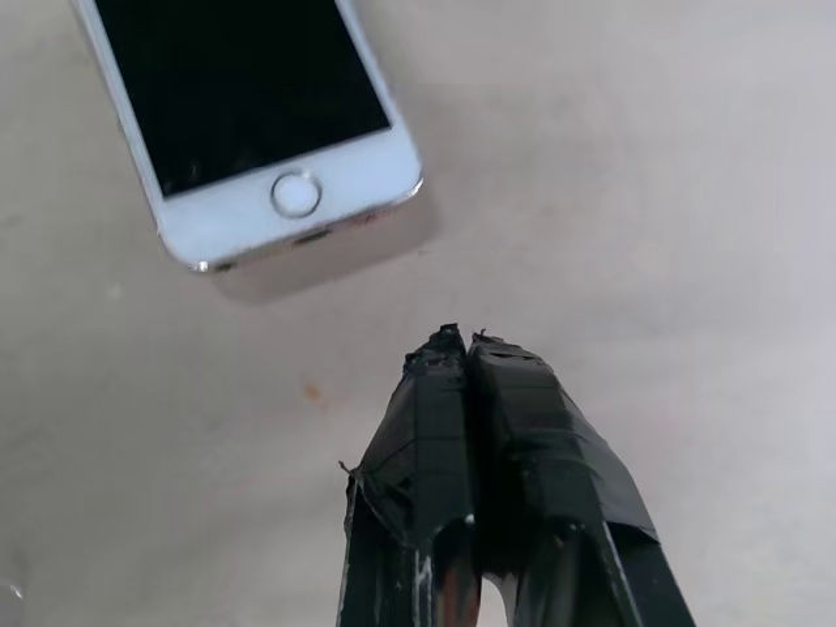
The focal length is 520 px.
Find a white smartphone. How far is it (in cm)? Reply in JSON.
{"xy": [248, 123], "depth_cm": 11.3}
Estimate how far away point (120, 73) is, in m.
0.11
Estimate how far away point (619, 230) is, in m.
0.14
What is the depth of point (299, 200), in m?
0.11
